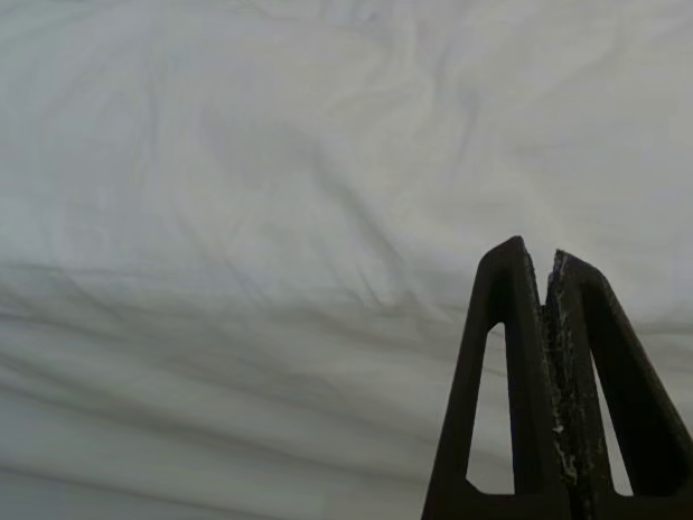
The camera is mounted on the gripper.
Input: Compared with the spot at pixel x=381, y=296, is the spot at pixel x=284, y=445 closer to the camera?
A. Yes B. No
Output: B.
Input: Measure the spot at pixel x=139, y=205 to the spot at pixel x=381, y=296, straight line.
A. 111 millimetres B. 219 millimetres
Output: A.
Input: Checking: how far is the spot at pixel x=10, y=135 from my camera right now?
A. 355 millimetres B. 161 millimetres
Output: A.
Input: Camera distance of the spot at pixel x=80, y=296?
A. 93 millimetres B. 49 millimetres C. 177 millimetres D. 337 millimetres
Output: D.
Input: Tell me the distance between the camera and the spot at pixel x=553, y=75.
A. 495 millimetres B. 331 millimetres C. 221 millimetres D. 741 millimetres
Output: B.
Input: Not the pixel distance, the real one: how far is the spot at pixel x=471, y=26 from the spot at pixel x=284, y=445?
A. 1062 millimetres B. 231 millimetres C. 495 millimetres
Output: B.
